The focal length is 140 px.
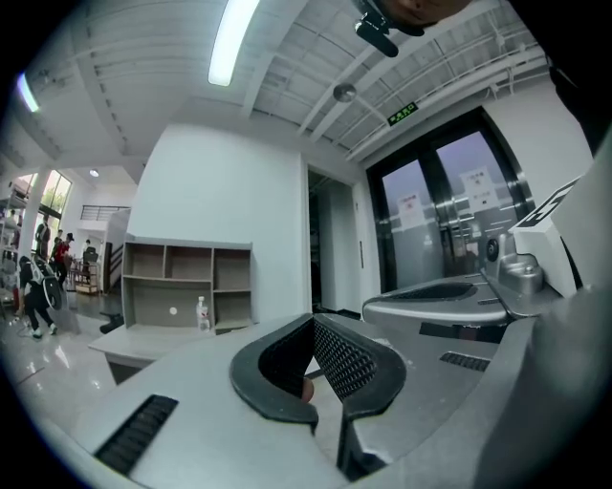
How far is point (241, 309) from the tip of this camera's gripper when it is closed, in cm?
104.0

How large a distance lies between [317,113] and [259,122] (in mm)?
687

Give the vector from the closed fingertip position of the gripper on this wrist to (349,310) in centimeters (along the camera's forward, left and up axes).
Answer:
(189.7, -57.9, -98.7)

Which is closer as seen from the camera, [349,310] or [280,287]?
[280,287]

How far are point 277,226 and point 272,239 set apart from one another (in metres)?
0.122

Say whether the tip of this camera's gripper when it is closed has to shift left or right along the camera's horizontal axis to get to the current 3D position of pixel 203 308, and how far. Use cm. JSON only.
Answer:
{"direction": "left", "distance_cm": 67.5}

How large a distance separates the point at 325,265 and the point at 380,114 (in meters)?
2.237

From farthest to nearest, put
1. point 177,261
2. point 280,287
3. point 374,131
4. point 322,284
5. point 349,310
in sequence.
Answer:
point 322,284 > point 349,310 > point 374,131 > point 280,287 > point 177,261

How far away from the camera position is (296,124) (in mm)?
1559

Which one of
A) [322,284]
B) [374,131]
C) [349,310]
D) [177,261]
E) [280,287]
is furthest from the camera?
[322,284]

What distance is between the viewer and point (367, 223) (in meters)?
1.836

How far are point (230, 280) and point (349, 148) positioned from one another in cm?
229.9

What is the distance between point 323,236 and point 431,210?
168.8 centimetres

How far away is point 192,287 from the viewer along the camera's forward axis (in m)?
0.783

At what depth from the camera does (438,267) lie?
50.18 inches

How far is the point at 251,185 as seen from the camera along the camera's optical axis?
114.0 cm

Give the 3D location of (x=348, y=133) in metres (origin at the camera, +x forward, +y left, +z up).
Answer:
(1.614, -0.503, 1.433)

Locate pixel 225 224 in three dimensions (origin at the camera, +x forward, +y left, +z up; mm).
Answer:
(988, 636, 125)

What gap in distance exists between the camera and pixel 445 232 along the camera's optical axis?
123.2 centimetres

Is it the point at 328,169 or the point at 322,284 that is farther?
the point at 322,284

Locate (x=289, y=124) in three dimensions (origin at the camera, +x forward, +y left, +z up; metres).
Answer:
(1.503, 0.262, 1.460)

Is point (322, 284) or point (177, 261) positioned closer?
point (177, 261)

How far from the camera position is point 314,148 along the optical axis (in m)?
1.621

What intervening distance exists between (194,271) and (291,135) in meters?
1.704

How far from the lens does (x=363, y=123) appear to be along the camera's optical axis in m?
1.480

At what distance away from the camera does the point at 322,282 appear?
8.160 ft

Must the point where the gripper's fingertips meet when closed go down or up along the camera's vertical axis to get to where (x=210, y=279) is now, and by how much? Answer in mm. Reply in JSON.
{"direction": "down", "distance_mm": 182}
